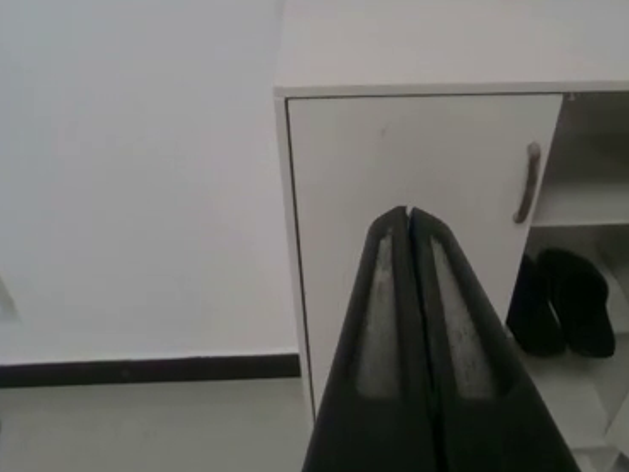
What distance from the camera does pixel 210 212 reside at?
3.150 ft

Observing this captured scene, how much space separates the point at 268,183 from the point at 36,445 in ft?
2.401

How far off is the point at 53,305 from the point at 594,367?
1.019 meters

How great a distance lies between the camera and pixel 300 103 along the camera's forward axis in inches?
19.73

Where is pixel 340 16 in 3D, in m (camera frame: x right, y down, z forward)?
(0.030, -0.249, 0.642)

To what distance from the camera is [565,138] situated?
84.5cm

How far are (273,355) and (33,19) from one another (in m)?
0.734

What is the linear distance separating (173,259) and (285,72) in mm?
597

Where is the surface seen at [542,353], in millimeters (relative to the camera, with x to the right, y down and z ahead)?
(332, 171, 787)

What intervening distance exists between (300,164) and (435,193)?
140mm

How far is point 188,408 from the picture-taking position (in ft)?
3.928

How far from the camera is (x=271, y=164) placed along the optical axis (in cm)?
88.5

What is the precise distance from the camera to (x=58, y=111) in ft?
2.791

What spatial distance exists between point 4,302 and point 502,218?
0.932 metres

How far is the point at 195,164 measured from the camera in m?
0.902

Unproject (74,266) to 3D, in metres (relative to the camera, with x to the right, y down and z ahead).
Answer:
(-0.425, 0.055, 1.039)

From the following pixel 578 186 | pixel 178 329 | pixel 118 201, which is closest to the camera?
pixel 578 186

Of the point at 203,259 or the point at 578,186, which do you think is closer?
the point at 578,186

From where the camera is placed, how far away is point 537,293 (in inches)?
34.08

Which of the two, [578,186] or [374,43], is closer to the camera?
[374,43]

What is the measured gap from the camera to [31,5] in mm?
759

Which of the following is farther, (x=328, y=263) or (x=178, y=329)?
(x=178, y=329)

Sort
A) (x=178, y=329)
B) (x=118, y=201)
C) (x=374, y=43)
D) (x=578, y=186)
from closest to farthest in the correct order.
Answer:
(x=374, y=43) → (x=578, y=186) → (x=118, y=201) → (x=178, y=329)
